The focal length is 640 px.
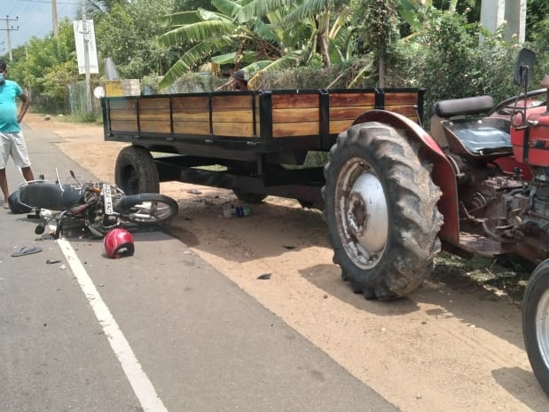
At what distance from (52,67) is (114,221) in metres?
38.4

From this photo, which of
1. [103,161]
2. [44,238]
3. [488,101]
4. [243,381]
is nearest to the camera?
[243,381]

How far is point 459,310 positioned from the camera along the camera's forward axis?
4.97m

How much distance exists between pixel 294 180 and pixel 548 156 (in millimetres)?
3147

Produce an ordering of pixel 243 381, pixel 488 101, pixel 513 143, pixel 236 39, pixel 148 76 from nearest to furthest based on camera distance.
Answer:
pixel 243 381 < pixel 513 143 < pixel 488 101 < pixel 236 39 < pixel 148 76

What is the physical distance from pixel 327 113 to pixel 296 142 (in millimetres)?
432

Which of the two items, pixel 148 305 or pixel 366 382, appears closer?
pixel 366 382

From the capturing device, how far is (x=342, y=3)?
1149 centimetres

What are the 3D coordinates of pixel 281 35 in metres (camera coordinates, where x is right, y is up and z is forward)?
(0.17, 4.18, 15.59)

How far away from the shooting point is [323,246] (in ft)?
22.8

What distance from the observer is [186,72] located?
21905mm

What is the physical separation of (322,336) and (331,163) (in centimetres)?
168

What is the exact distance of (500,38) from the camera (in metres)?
9.13

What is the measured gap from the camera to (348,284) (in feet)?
18.2

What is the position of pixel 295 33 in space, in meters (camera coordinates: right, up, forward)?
(0.51, 4.21, 15.54)

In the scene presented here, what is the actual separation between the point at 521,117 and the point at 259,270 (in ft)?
9.22

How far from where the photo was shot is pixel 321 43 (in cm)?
1424

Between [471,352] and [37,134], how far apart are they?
74.7ft

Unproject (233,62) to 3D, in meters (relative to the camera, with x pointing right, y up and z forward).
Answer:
(-1.36, 4.75, 21.03)

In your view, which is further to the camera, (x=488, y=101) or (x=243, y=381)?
(x=488, y=101)

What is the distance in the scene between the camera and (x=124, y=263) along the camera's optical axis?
624 centimetres

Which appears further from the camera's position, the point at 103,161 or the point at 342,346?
the point at 103,161

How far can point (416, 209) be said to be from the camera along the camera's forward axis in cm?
460
